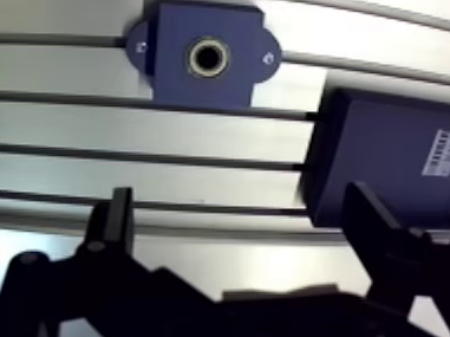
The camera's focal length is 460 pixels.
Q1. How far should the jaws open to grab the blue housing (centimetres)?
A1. Something like 7.7 cm.

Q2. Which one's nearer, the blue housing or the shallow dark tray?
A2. The blue housing sits closer.

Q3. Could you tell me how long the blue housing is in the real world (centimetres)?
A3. 12.0 cm or so.

